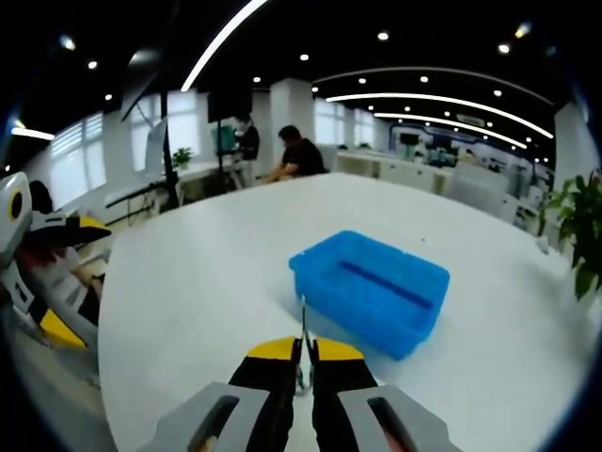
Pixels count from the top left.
Relative to the camera, the point at (x=157, y=339) sits at a depth of 17.5 centimetres.
The distance from the point at (x=234, y=298) to the point at (x=157, y=339) is 12.7 centimetres.
The point at (x=455, y=154) is at a depth of 340.6 centimetres.
Looking at the point at (x=461, y=298) and the point at (x=455, y=129), what sits nearer the lens is the point at (x=461, y=298).
Seen from the camera, the point at (x=222, y=280) lies at a depth of 29.0 centimetres.
The distance between the lens and the point at (x=196, y=328) is 20.3 centimetres.
In this image, the depth of the point at (x=234, y=298) is roughly 25.6 centimetres.
The real-world distance between the point at (x=455, y=129) and the point at (x=461, y=298) is approximately 559.3 centimetres.
